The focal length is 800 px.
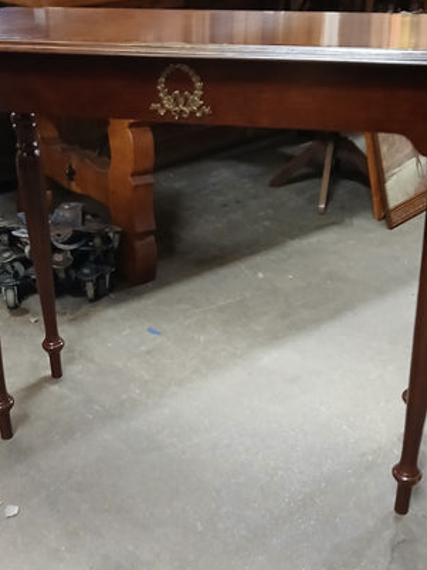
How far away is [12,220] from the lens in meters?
2.29

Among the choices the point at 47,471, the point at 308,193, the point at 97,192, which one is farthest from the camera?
the point at 308,193

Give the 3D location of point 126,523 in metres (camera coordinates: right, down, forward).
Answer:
(-0.15, 0.42, 1.37)

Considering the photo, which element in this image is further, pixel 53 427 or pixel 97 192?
pixel 97 192

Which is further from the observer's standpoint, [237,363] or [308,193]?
[308,193]

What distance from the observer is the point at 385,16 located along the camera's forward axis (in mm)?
1336

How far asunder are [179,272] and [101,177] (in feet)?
1.12

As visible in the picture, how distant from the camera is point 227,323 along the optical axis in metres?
2.00

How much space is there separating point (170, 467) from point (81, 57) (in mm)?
763

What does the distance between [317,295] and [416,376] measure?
862 mm

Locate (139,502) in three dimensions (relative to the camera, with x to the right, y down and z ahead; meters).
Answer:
(-0.13, 0.39, 1.42)

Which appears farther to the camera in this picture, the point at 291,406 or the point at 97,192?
the point at 97,192

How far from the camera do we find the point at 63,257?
6.75 ft

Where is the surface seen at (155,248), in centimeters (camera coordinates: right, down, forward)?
(-16, -10, 218)

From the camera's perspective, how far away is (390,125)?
1.12 metres

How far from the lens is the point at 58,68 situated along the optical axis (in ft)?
4.05

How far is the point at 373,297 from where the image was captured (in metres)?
2.14

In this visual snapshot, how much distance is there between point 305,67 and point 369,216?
1588mm

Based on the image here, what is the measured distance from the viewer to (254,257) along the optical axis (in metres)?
2.36

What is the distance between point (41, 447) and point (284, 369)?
0.58m

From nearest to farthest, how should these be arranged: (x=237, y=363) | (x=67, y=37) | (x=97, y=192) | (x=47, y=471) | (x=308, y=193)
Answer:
(x=67, y=37), (x=47, y=471), (x=237, y=363), (x=97, y=192), (x=308, y=193)

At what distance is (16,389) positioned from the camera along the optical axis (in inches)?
68.4

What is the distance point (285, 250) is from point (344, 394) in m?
0.76
